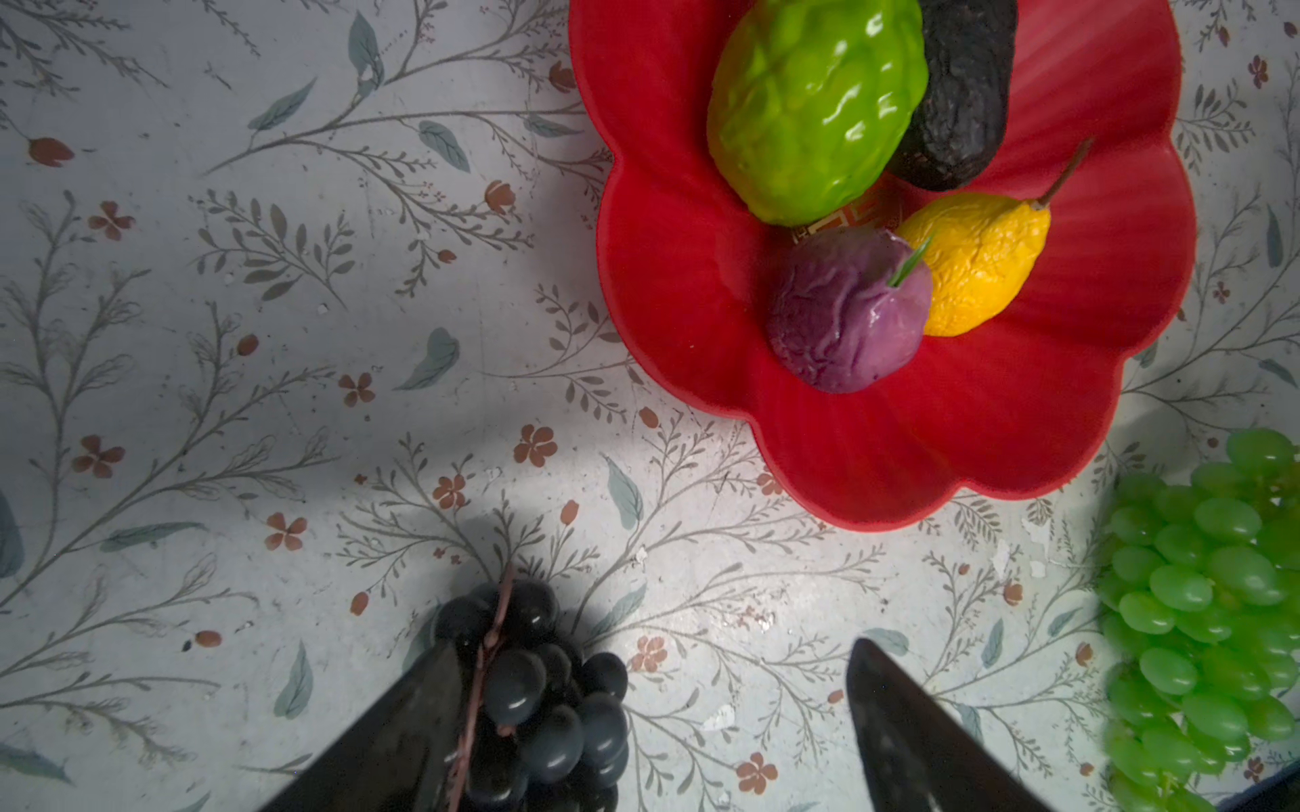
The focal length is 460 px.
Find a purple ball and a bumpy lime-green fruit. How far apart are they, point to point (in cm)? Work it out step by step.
Purple ball: pixel (846, 325), depth ≈ 15.4 cm
Bumpy lime-green fruit: pixel (819, 80), depth ≈ 13.5 cm
Gap across the image ≈ 6.7 cm
Depth gap = 15.4 - 13.5 = 1.9 cm
Straight-line distance = √(gap across the image² + depth gap²) = √(6.7² + 1.9²) = 7.0 cm
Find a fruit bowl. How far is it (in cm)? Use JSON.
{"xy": [990, 418], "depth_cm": 19.5}
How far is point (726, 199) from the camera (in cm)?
19.6
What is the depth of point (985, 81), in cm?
16.8
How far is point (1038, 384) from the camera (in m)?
0.194
